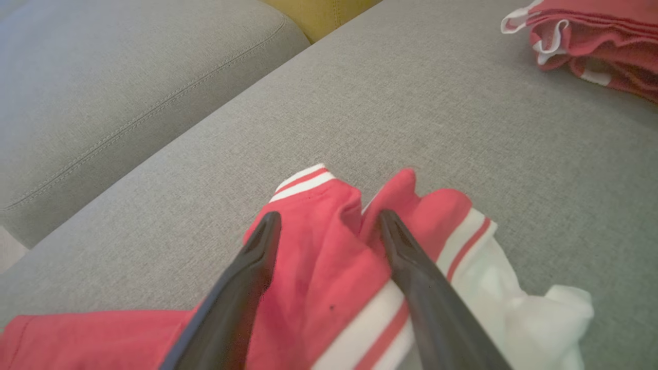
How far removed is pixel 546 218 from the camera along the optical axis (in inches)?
5.49

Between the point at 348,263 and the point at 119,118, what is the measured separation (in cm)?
40.2

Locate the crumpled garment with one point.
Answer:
(318, 288)

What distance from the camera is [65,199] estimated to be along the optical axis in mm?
314

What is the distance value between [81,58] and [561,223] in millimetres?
646

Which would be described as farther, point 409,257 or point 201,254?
point 201,254

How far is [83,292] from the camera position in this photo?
0.17 meters

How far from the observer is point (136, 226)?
0.19 metres

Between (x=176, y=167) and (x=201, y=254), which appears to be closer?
(x=201, y=254)

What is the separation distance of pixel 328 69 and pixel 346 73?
24 millimetres

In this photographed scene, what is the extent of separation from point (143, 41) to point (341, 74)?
0.37 meters

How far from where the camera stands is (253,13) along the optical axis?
42.6cm

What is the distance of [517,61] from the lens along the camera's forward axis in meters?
0.21

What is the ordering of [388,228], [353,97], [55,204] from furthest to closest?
[55,204], [353,97], [388,228]

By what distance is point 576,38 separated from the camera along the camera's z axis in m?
0.16

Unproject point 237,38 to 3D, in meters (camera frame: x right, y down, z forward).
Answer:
(-0.145, -0.251, 0.392)

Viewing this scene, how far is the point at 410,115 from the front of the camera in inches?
7.53

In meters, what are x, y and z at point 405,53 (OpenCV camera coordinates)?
(0.073, -0.137, 0.238)
